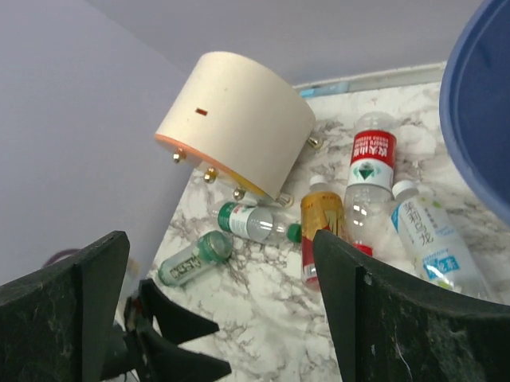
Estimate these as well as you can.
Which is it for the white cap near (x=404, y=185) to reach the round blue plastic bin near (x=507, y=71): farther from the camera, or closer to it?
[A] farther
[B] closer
B
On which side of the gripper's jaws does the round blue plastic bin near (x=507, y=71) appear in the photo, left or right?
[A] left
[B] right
B
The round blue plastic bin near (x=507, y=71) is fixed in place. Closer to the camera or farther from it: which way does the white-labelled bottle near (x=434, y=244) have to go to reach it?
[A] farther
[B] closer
B
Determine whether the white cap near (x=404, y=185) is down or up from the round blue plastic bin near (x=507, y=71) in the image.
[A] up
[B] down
B
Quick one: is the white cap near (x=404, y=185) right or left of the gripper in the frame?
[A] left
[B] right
B
